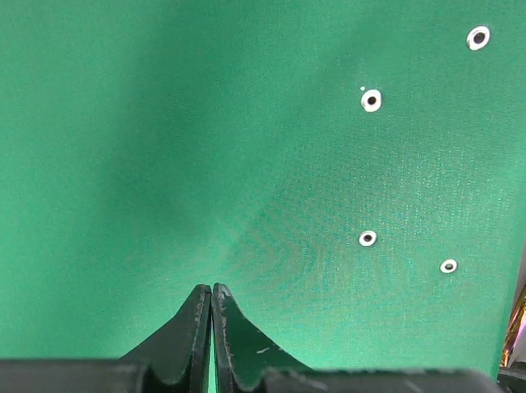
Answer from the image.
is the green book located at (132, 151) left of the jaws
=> yes
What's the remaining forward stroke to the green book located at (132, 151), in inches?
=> 1.8 inches
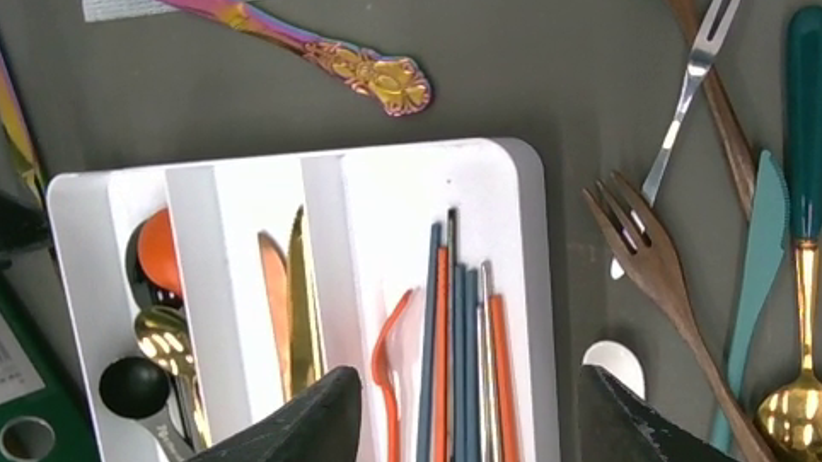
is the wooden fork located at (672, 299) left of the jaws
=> no
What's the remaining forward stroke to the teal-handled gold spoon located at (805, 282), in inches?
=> 3.3 inches
